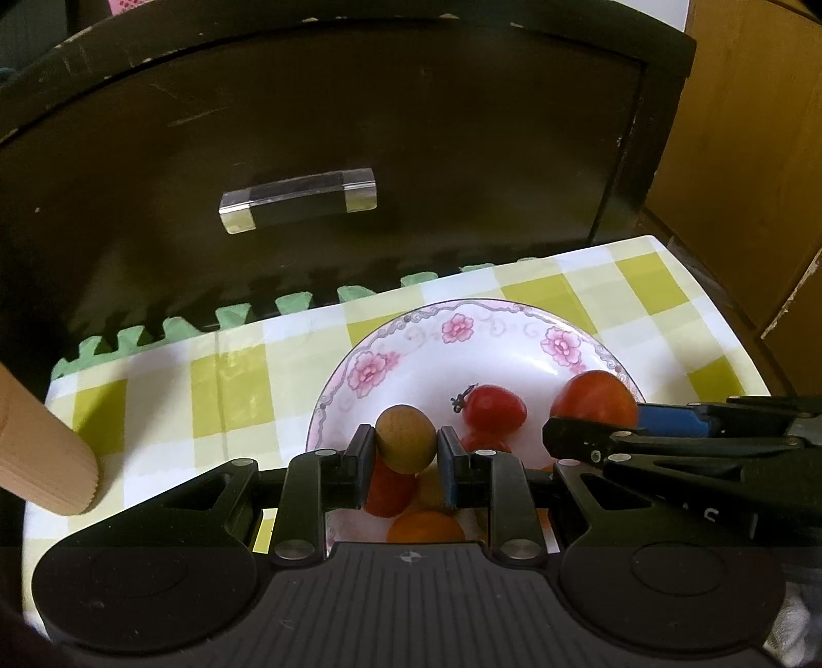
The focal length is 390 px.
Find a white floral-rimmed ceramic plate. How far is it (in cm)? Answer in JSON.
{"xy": [424, 358], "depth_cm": 22.5}
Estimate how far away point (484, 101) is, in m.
0.19
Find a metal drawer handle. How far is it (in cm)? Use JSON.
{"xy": [349, 191], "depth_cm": 20.1}
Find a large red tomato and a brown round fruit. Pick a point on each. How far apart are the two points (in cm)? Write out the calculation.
Large red tomato: pixel (592, 395), depth ≈ 15.7 cm
Brown round fruit: pixel (406, 434), depth ≈ 14.7 cm
Gap in the image plane ≈ 8.4 cm
Depth gap = 15.7 − 14.7 = 1.0 cm
Straight-line distance = √(gap in the image plane² + depth gap²) = √(8.4² + 1.0²) = 8.5 cm
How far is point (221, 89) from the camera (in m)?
0.15
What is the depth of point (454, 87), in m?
0.18
